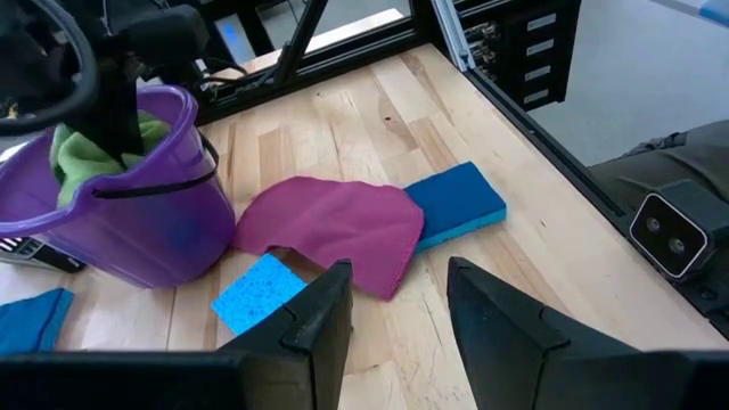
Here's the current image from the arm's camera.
Determine the left-right offset of the blue sponge at (456, 205) from the fingertips. A rough figure will do.
=> 6 cm right
Can you tell how far the blue sponge at (456, 205) is from the camera? A rough figure will do.
=> 31 cm
